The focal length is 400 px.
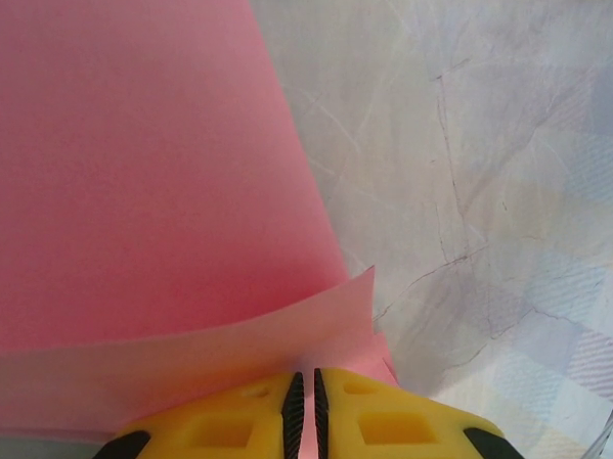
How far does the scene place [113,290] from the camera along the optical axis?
60mm

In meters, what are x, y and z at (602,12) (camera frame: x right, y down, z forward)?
(0.096, -0.070, 0.132)

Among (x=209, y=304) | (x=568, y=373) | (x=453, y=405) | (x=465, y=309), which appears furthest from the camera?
(x=568, y=373)

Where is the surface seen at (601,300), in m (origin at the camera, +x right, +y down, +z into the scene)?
(0.195, 0.047, 0.266)

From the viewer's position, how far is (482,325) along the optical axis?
0.15 m

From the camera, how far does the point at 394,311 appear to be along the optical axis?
0.11m

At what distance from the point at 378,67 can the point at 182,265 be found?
5.2 centimetres

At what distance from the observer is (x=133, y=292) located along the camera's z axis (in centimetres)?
6.2

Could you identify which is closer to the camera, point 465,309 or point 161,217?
point 161,217

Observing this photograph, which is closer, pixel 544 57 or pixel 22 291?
pixel 22 291

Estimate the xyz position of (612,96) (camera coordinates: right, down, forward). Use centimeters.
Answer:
(12.2, -5.3, 16.1)

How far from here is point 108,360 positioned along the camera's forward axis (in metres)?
0.06

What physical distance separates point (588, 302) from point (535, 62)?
192 millimetres

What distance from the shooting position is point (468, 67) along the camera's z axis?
9.6 cm

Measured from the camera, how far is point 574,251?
19.5 centimetres

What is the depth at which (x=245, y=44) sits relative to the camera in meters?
0.06

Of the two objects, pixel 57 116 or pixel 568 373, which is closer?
pixel 57 116

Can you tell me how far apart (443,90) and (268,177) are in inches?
1.99

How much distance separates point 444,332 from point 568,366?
194 millimetres

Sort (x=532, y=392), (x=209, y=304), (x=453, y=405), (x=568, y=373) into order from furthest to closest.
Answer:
(x=568, y=373)
(x=532, y=392)
(x=453, y=405)
(x=209, y=304)

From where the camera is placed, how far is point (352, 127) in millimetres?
79

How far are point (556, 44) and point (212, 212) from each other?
4.59 inches
